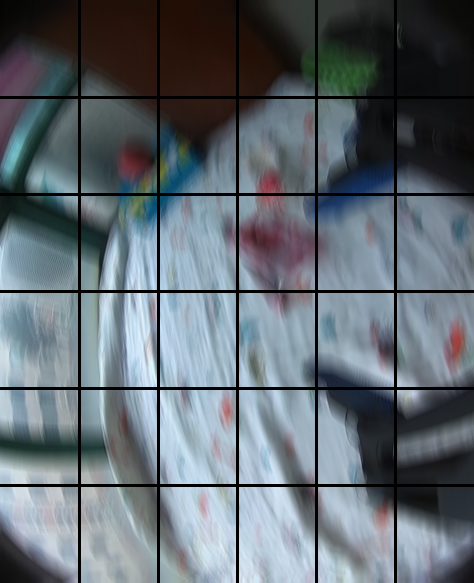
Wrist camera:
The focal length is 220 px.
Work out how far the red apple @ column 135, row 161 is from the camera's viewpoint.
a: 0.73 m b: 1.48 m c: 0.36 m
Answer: c
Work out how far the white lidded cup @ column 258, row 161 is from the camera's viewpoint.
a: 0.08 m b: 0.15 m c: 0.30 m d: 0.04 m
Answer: c
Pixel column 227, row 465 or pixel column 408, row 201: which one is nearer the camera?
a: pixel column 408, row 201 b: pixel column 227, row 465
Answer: a
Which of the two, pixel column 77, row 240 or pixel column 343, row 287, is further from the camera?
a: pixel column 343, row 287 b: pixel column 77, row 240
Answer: b
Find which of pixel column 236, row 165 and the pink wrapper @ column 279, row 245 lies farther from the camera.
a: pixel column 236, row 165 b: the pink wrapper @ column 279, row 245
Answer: a
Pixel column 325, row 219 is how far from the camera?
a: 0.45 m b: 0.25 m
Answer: b
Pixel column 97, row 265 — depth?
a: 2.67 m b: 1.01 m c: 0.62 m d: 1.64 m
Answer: c
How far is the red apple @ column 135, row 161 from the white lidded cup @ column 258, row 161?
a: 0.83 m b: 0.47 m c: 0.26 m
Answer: c
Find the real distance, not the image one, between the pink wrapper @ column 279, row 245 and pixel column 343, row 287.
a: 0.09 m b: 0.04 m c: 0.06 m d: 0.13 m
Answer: a
